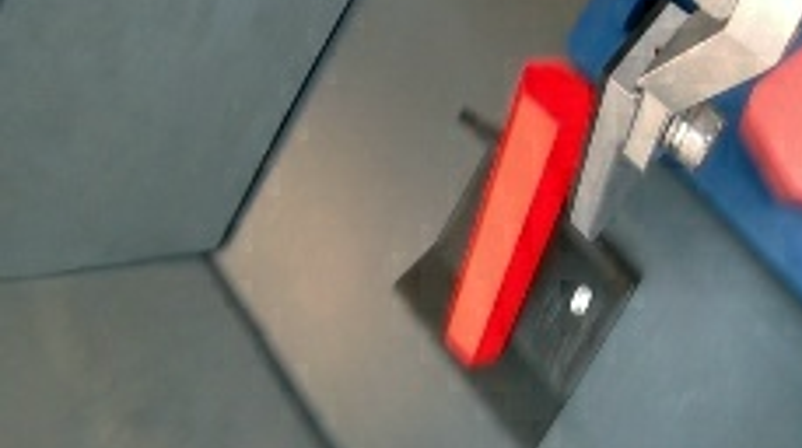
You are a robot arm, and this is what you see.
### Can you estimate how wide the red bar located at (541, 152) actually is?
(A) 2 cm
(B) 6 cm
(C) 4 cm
(C)

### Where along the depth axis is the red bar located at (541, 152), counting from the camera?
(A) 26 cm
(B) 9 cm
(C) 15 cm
(A)

